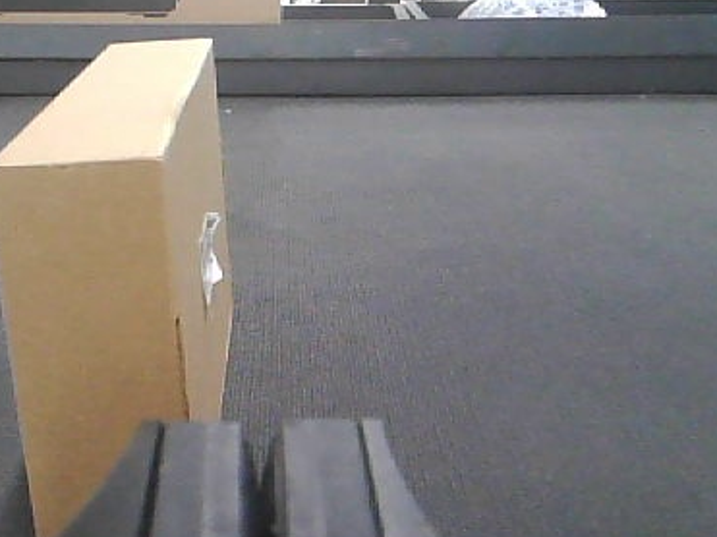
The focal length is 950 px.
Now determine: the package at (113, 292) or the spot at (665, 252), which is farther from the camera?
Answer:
the spot at (665, 252)
